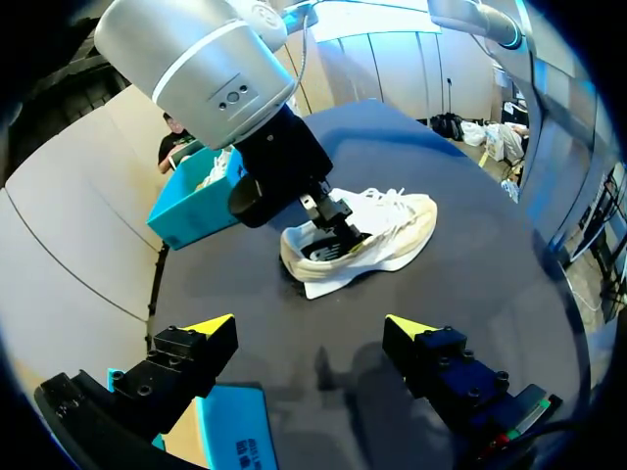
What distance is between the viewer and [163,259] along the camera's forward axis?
1857 mm

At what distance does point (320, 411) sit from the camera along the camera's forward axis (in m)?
0.224

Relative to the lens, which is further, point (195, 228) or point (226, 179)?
point (195, 228)

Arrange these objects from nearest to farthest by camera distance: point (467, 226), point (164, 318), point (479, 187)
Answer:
point (467, 226), point (479, 187), point (164, 318)

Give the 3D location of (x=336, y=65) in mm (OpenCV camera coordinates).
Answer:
(254, -1765, 1522)

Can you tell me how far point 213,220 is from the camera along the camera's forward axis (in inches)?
20.08

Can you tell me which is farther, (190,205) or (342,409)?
(190,205)

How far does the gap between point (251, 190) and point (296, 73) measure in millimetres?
2196

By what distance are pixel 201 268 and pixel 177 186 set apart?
394 millimetres

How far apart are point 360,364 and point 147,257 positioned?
2.209 m

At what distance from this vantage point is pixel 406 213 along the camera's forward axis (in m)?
0.298

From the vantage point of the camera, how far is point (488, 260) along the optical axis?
0.273 meters

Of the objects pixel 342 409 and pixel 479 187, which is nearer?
pixel 342 409

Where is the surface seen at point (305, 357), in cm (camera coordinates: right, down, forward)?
(-0.9, 18.3, 28.5)

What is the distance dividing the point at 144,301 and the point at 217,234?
1.621 metres

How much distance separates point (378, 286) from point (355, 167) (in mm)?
343

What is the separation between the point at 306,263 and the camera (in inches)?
11.39

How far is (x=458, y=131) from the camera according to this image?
1615 millimetres

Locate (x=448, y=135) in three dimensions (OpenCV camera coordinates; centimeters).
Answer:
(154.5, -118.2, 174.2)

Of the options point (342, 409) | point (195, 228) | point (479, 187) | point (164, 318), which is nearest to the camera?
point (342, 409)

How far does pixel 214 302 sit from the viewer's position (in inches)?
15.70

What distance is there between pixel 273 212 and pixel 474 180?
1.634ft

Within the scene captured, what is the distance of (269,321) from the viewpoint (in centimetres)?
34.0
